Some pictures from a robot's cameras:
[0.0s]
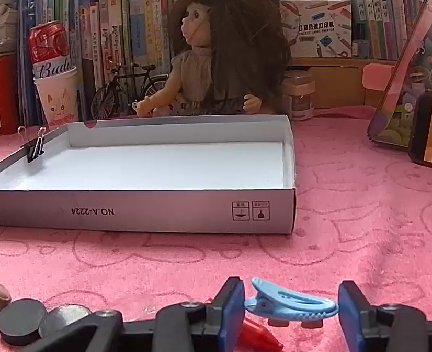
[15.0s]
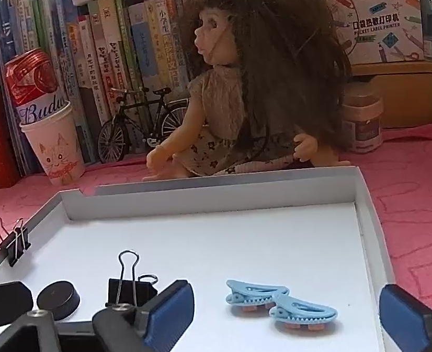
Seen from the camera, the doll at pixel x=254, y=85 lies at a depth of 37.4cm.
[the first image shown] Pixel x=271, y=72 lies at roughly 52.3cm from the camera.
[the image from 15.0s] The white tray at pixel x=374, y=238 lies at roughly 23.6cm from the camera.
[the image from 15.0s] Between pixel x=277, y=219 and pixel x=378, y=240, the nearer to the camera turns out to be pixel x=378, y=240.
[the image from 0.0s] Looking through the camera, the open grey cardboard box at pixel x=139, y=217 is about 28.9cm away.
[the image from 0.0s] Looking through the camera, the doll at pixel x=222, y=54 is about 51.8cm away.
